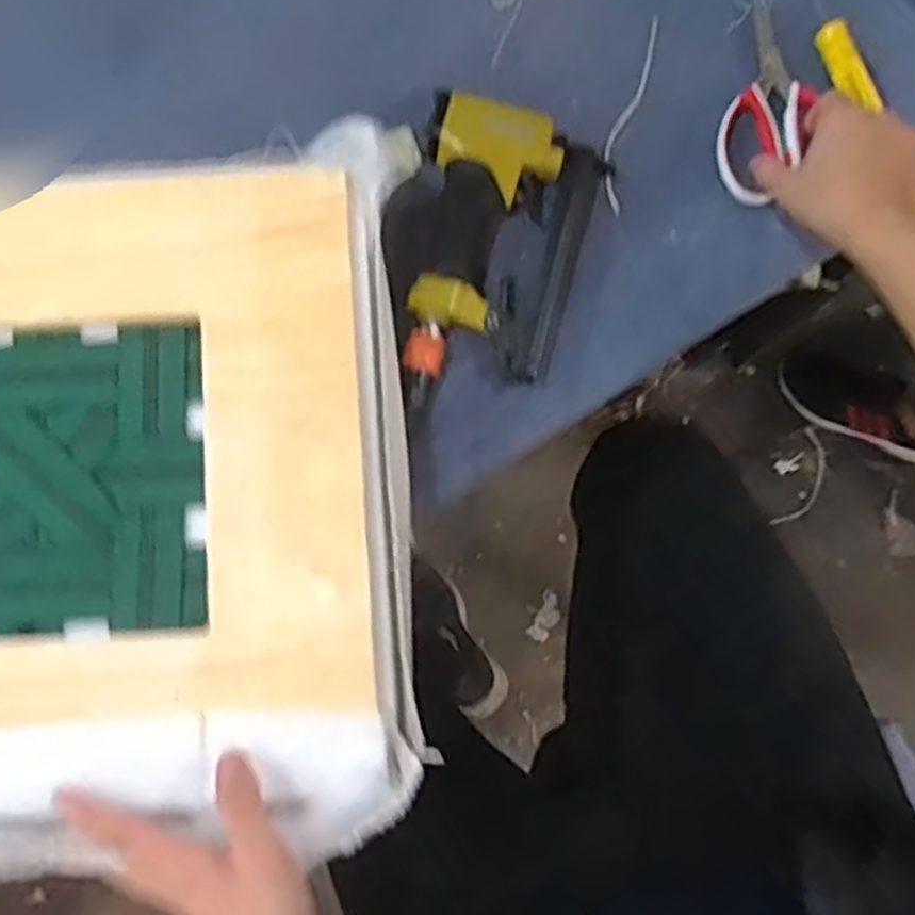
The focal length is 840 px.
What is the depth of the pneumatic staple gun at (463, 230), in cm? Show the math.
Edge pixels: (512, 105), (422, 384)
Real span ≈ 21.8 cm
Apparent span = √((512 - 422)² + (384 - 105)²) = 293 px
Depth = focal length × real span / apparent span = 840 × 21.8 / 293 = 62.5 cm
